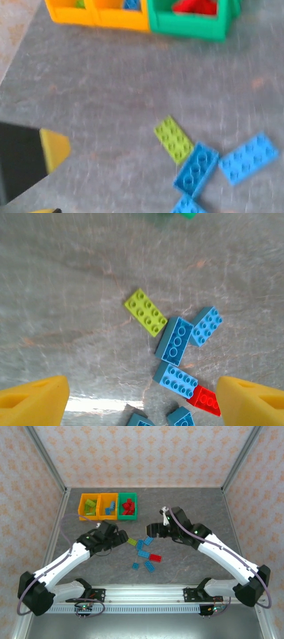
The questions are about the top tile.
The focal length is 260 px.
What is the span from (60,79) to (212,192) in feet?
1.19

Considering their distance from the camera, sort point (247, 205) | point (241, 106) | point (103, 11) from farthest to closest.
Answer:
point (103, 11)
point (241, 106)
point (247, 205)

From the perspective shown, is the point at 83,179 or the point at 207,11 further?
the point at 83,179

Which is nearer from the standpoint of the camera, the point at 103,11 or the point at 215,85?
the point at 215,85

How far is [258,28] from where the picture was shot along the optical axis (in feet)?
1.15

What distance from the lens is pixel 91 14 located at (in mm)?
471

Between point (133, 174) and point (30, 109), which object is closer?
point (133, 174)

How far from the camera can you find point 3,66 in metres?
0.71

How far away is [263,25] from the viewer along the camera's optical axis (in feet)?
1.14

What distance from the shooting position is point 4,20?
2.256 ft

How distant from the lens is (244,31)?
360 millimetres

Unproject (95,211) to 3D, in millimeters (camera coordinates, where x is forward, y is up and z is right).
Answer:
(386, -157, -68)

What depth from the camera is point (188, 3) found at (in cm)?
38.0

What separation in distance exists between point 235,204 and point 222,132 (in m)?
0.09

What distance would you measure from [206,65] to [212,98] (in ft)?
0.18

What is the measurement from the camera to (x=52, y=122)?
496 mm

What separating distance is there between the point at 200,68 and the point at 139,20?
0.12m

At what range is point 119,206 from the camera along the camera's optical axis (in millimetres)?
370

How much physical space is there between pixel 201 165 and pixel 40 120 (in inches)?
13.36

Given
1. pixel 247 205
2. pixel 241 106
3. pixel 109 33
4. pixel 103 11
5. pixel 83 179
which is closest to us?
pixel 247 205

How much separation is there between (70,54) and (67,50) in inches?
0.61

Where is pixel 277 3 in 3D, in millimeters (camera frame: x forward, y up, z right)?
(349, 144, 188)

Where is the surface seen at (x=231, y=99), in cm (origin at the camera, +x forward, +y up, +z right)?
(33.7, 1.0, 12.0)
